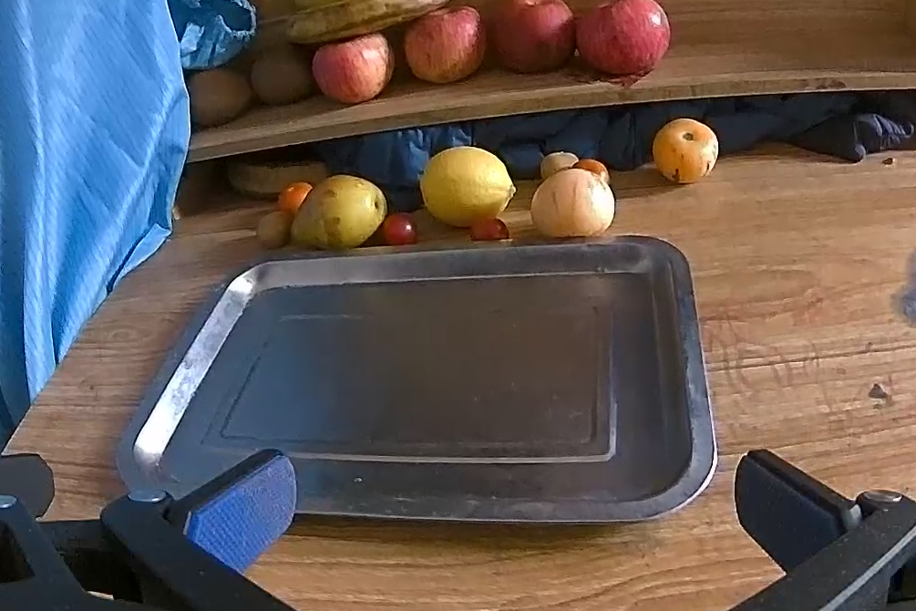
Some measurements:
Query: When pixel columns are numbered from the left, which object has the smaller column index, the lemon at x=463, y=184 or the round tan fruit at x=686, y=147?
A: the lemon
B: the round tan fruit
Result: A: the lemon
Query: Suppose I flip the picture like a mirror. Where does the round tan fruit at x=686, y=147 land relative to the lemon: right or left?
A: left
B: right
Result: A: left
